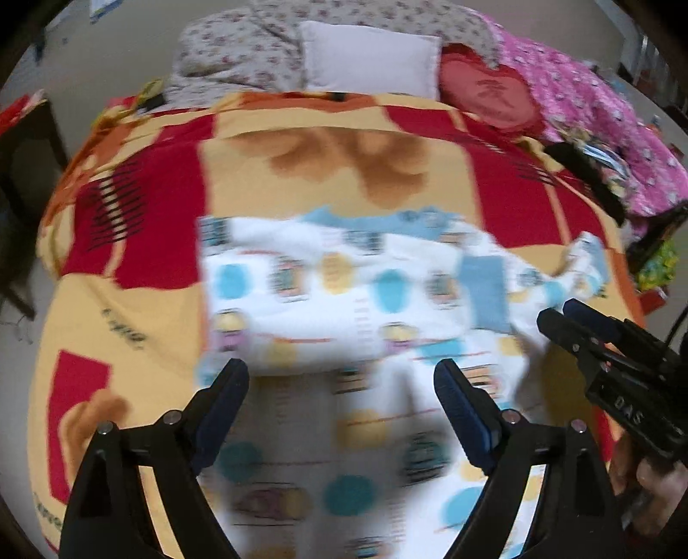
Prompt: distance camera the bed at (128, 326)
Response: 0.157 m

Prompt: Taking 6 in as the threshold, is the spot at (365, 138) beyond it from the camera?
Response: Yes

